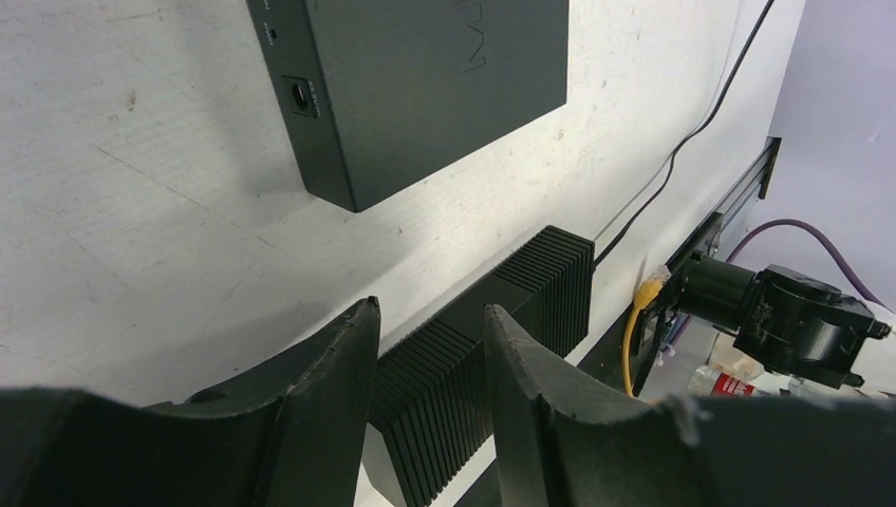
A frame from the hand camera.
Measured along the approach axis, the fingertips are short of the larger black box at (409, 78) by 2.8 centimetres.
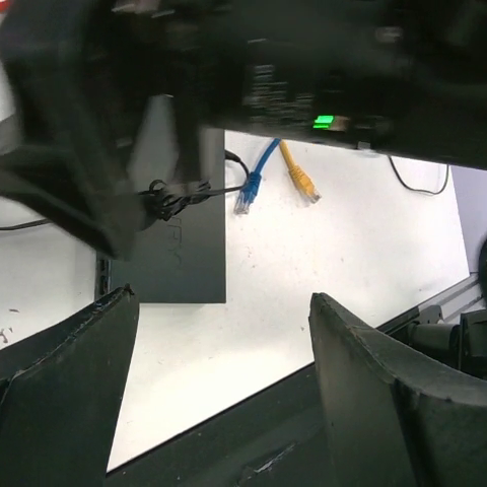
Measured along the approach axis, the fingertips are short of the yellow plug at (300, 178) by 26.7 centimetres.
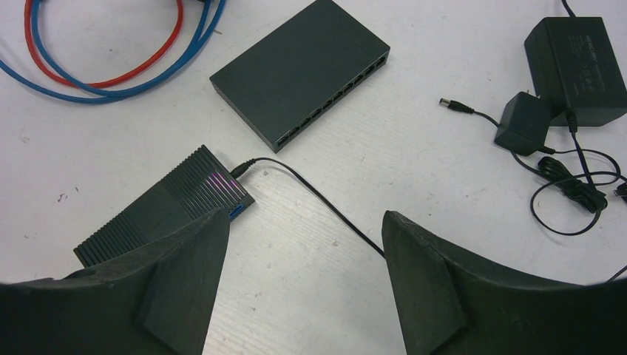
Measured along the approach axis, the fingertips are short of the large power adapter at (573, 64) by 19.2 centimetres.
